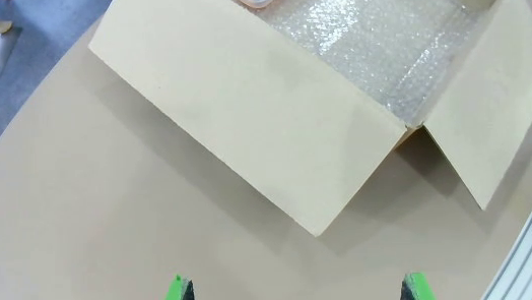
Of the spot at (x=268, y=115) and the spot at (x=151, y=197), the spot at (x=151, y=197) is lower.
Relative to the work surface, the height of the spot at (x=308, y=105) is 3 in.
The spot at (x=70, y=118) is 0 in above the work surface.
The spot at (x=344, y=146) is 3 in above the work surface.
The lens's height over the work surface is 15 in.
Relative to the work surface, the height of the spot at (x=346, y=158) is 3 in.
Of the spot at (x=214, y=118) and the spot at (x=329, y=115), the spot at (x=214, y=118) is lower.
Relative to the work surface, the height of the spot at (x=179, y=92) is 2 in.
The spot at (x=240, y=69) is 3 in above the work surface.
